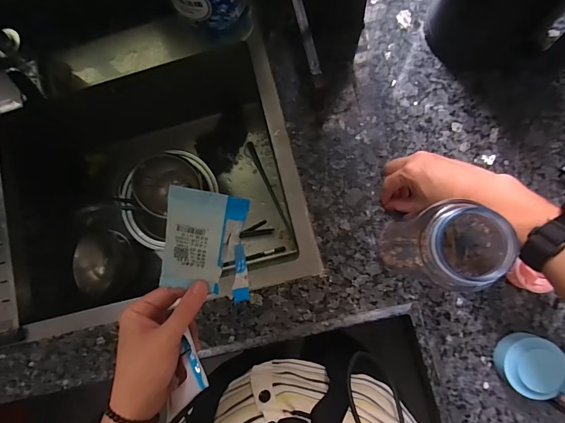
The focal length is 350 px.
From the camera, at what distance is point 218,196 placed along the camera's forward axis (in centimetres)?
29.3

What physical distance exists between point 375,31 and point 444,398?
1.688 ft

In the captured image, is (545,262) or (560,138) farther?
(560,138)

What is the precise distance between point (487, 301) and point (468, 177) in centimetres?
18.1

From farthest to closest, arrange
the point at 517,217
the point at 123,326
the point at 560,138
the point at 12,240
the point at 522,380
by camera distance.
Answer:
the point at 12,240, the point at 560,138, the point at 522,380, the point at 517,217, the point at 123,326

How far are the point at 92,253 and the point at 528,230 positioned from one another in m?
0.695

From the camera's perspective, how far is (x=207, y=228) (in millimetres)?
295

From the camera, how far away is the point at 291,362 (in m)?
0.446

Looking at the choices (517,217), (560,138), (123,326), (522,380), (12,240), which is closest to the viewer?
(123,326)

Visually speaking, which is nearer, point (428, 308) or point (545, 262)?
point (545, 262)

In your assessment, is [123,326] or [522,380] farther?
[522,380]

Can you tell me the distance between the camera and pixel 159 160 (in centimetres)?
64.6

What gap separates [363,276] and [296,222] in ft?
0.393

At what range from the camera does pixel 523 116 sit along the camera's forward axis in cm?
48.3

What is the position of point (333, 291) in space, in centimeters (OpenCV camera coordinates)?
(7.1, 11.2, 48.3)

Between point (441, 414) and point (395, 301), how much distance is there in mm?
151

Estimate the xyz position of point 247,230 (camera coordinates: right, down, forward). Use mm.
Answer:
(-71, 38, 705)

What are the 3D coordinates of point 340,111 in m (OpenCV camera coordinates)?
(0.084, -0.146, 0.508)

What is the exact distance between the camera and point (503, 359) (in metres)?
0.435

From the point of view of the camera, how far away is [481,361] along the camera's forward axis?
45.6 cm

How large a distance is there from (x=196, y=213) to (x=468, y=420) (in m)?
0.438

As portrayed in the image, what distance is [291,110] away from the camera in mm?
517

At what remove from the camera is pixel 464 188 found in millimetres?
386
